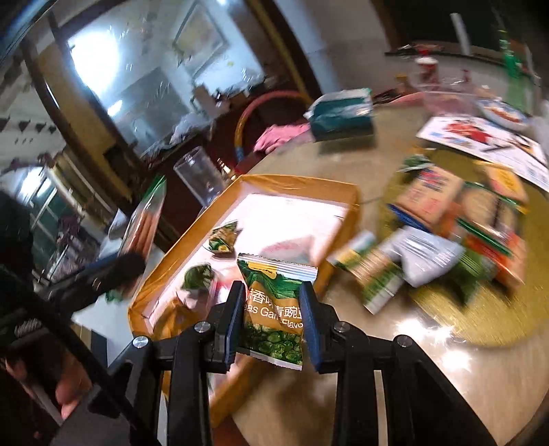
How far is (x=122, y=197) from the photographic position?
1.016 m

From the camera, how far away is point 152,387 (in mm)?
49

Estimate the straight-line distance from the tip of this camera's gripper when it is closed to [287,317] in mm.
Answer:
25

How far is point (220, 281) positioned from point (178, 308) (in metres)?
0.068

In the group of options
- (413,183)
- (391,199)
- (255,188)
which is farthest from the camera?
(255,188)

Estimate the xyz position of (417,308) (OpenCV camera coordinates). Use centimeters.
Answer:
(15.3, 8.0, 17.3)

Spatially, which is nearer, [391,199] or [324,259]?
[324,259]

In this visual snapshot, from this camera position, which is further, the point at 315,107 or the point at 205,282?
the point at 315,107

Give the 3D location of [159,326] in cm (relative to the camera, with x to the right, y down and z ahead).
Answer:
(-15.1, 12.5, 23.3)

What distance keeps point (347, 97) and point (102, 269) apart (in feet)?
1.527

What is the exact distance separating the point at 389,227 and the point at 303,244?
0.111 meters

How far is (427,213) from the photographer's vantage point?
7.31 inches

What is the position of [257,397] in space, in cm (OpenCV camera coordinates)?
(-1.6, 18.2, 18.2)

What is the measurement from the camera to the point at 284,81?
4.211 feet

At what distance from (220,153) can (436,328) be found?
1291 millimetres

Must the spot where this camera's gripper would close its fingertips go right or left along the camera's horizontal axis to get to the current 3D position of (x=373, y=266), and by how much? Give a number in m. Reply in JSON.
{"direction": "right", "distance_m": 0.088}

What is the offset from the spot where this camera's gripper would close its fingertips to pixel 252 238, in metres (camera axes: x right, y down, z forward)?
(-0.030, -0.028, 0.179)

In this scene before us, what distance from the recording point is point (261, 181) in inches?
13.75

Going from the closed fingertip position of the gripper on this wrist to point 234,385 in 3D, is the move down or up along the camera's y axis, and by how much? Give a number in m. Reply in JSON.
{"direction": "down", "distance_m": 0.092}

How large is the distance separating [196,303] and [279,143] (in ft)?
1.580

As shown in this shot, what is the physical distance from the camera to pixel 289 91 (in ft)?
4.168

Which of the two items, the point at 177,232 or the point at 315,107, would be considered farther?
the point at 177,232

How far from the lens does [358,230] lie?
277mm

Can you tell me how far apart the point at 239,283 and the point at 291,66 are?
1.733m

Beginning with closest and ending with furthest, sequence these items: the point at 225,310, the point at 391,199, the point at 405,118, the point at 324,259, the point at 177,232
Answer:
the point at 225,310 → the point at 324,259 → the point at 391,199 → the point at 405,118 → the point at 177,232

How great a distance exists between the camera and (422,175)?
220 mm

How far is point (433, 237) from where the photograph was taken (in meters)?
0.161
